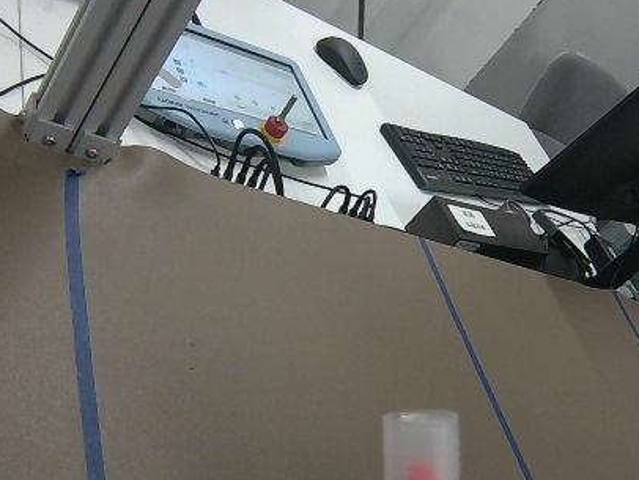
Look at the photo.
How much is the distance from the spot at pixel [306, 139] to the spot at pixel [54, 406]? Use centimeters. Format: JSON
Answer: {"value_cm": 61.1}
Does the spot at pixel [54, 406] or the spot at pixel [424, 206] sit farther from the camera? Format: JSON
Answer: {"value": "spot at pixel [424, 206]"}
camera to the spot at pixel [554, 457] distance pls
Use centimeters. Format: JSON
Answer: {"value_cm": 68.8}
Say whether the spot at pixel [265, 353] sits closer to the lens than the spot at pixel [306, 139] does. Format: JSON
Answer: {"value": true}
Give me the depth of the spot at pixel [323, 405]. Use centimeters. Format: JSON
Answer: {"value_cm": 55.6}
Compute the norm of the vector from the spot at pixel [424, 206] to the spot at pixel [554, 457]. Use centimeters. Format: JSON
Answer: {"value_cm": 43.2}
